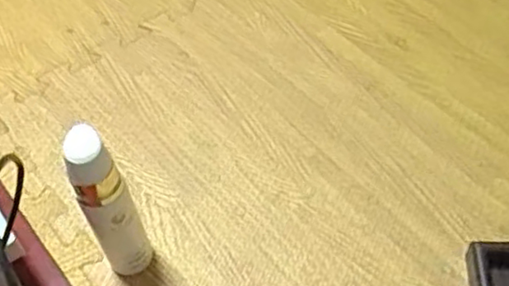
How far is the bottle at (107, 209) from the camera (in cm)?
54.5
